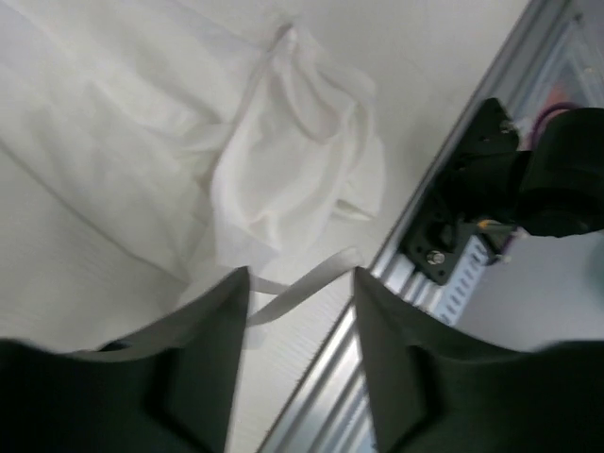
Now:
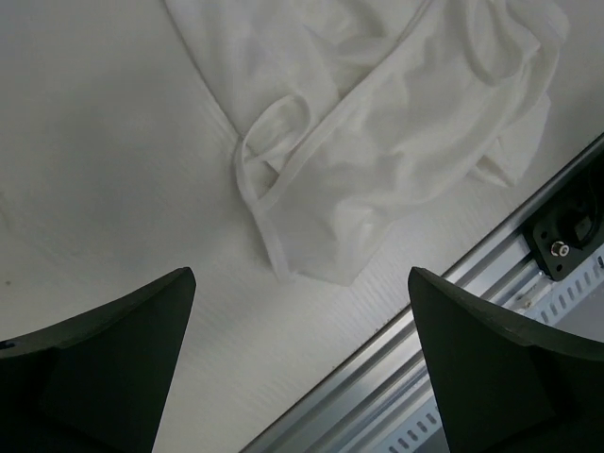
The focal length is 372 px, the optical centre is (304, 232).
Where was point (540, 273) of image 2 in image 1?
[429, 281]
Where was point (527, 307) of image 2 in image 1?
[427, 313]
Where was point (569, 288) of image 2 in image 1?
[457, 287]
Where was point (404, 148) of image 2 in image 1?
[266, 213]
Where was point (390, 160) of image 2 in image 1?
[257, 227]
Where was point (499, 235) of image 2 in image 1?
[385, 258]
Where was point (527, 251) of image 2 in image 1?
[412, 267]
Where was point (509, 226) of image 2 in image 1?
[390, 250]
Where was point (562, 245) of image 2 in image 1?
[435, 254]
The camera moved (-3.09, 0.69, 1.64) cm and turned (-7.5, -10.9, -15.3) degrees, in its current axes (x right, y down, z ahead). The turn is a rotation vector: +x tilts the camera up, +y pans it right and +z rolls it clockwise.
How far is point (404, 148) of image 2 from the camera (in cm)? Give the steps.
Same point in image 1: (266, 213)
Lens distortion: small
With the camera's turn undone = (266, 213) rotated by (7.5, 10.9, 15.3) degrees = (349, 164)
Disparity in x = 349 - 404 = -55 px
Pixels from centre = 349 - 304 = 45 px
Depth = (focal length * move right - pixels from centre * move ahead) / disparity = (372 * (-3.09) - 45 * 1.64) / (-55) = (-1149.48 - 73.8) / (-55) = -1223.28 / (-55) = 22.2 cm
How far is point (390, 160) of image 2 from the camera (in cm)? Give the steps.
Same point in image 1: (257, 227)
Lens distortion: small
With the camera's turn undone = (257, 227) rotated by (7.5, 10.9, 15.3) degrees = (337, 176)
Disparity in x = 337 - 390 = -53 px
Pixels from centre = 337 - 304 = 33 px
Depth = (focal length * move right - pixels from centre * move ahead) / disparity = (372 * (-3.09) - 33 * 1.64) / (-53) = (-1149.48 - 54.12) / (-53) = -1203.6 / (-53) = 22.7 cm
